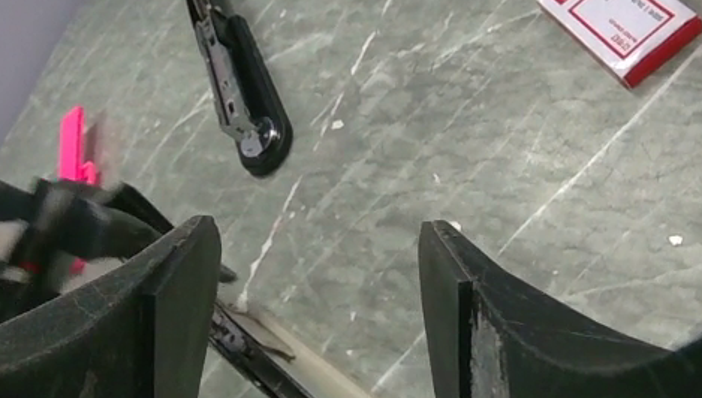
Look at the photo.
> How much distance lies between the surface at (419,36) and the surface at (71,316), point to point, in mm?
Best guess: 312 mm.
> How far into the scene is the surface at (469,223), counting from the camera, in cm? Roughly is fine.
Maybe 31 cm.
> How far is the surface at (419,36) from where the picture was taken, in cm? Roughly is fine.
37 cm, roughly.
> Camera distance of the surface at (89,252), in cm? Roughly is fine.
Roughly 25 cm.
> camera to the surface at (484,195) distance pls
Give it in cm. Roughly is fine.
It's 31 cm away.
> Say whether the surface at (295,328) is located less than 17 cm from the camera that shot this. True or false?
False
